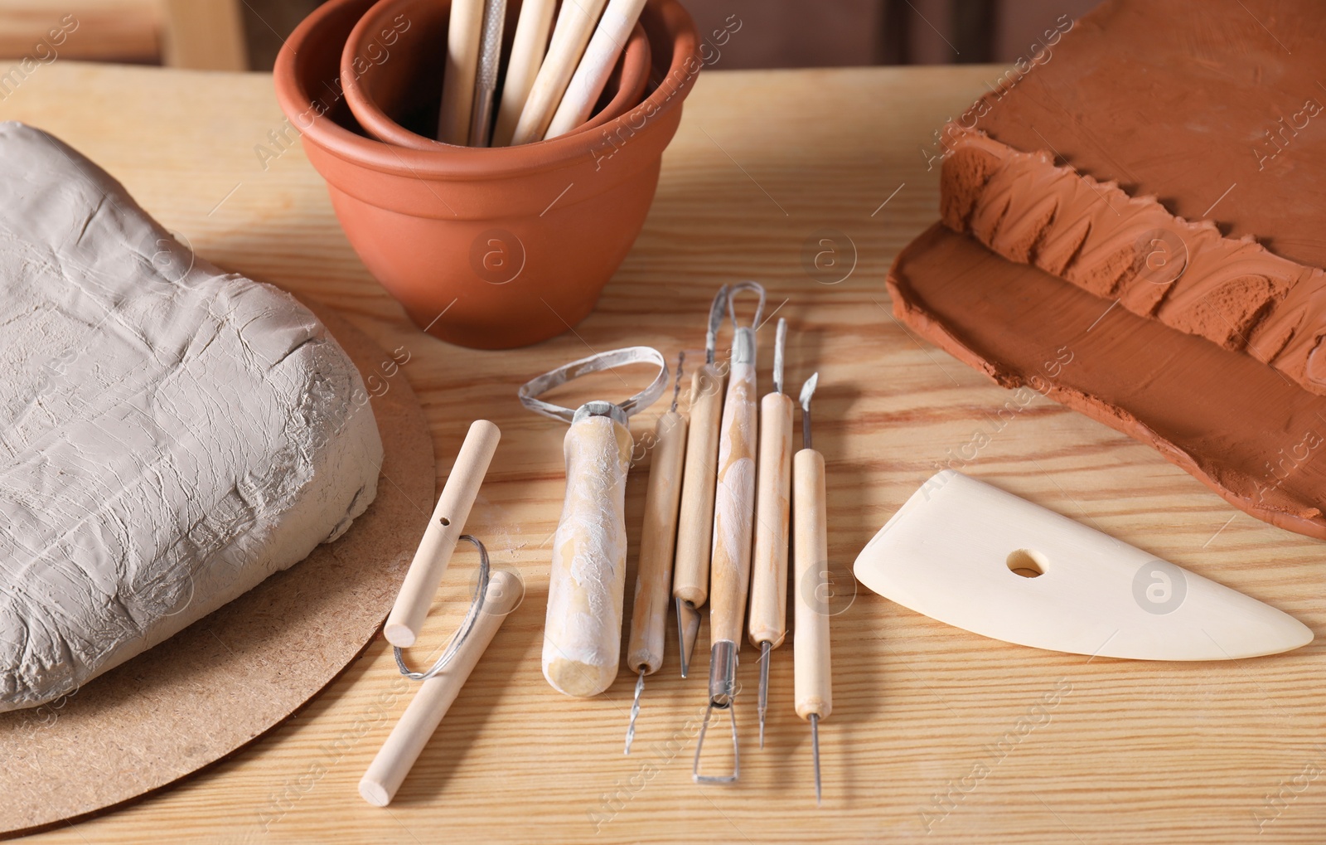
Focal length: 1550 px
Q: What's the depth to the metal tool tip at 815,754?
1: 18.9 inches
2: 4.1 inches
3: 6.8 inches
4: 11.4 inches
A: 1
